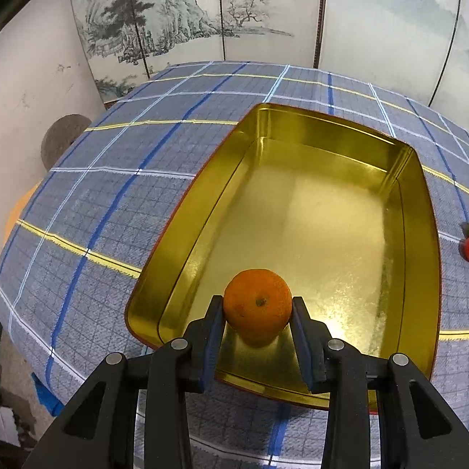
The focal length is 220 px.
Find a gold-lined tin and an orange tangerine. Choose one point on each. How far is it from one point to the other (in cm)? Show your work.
Gold-lined tin: at (414, 216), depth ≈ 16.0 cm
Orange tangerine: at (255, 292), depth ≈ 10.8 cm
Offset across the image ≈ 15.0 cm
Depth offset = 16.0 − 10.8 = 5.2 cm
Total distance = √(offset across the image² + depth offset²) = √(15.0² + 5.2²) = 15.9 cm
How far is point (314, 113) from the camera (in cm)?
18.4
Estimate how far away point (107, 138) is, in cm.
26.9
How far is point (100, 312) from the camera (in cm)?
14.5
